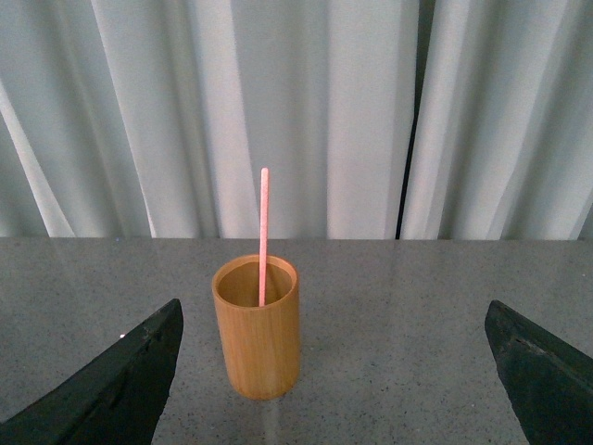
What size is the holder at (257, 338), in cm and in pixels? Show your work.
Real size ≈ 14.7 cm
Opposite edges: (255, 254), (257, 398)
Size in the image = √((257 - 255)² + (398 - 254)²) = 144 px
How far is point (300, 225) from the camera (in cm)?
67.5
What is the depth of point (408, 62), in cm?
50.5
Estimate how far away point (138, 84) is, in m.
0.51
